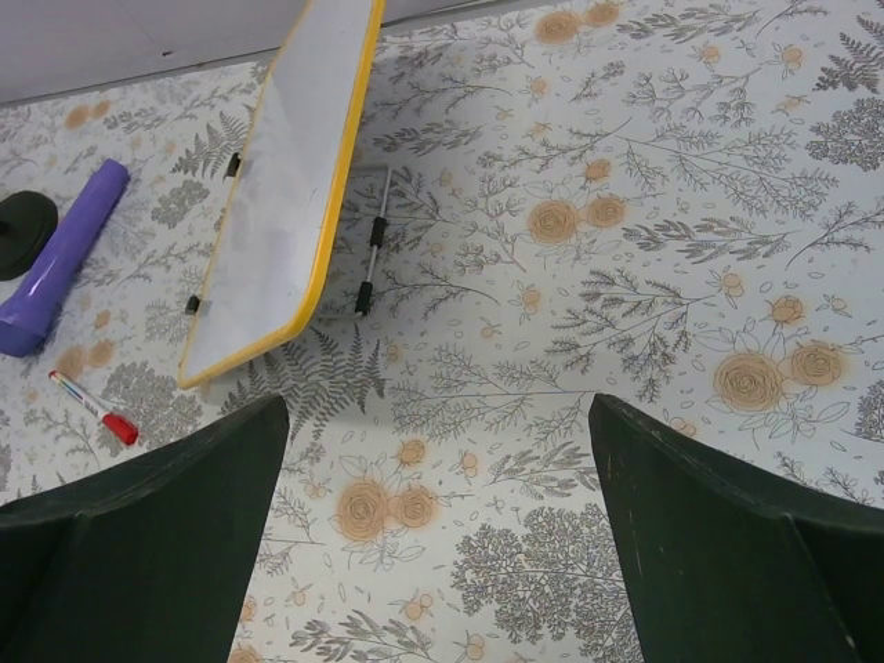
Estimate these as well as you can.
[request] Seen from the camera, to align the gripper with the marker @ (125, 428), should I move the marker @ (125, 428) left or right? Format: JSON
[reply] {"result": "right"}
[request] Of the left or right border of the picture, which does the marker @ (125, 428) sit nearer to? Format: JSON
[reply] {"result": "left"}
